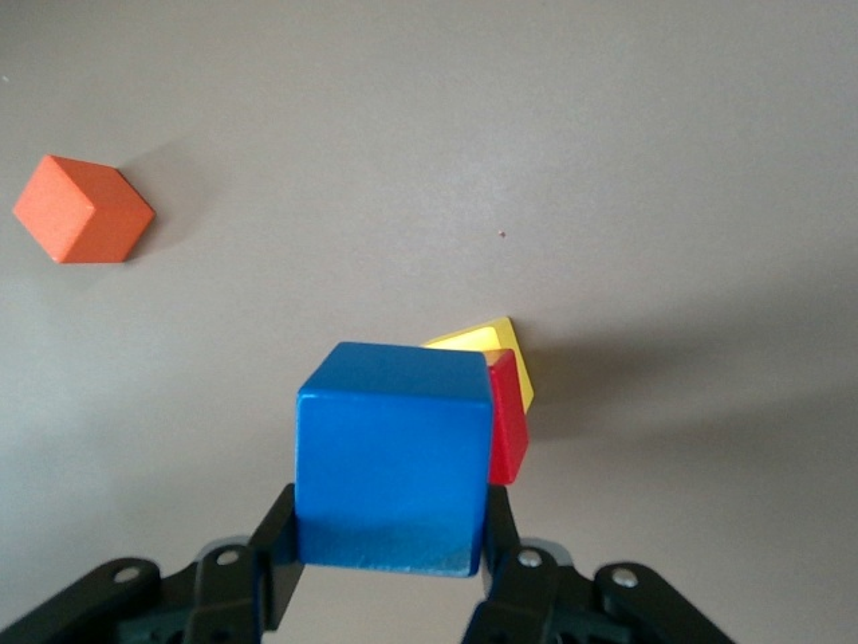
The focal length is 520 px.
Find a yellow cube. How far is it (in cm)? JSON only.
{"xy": [496, 334], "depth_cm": 26.4}
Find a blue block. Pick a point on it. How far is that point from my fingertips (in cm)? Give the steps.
Where the fingertips would meet: at (398, 513), depth ≈ 16.4 cm
Blue block: at (394, 419), depth ≈ 13.4 cm
Forward = object depth - fingertip depth = 13.4 - 16.4 = -3.0 cm
Right of the fingertips ≈ 0.1 cm
Down from the fingertips ≈ -3.5 cm
Distance = sqrt(forward^2 + right^2 + down^2) = sqrt((-3.0)^2 + 0.1^2 + (-3.5)^2) = 4.6 cm
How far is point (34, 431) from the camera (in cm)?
42.9
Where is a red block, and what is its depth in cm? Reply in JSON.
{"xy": [511, 423], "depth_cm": 21.3}
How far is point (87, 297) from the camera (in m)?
0.394
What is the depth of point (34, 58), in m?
0.381
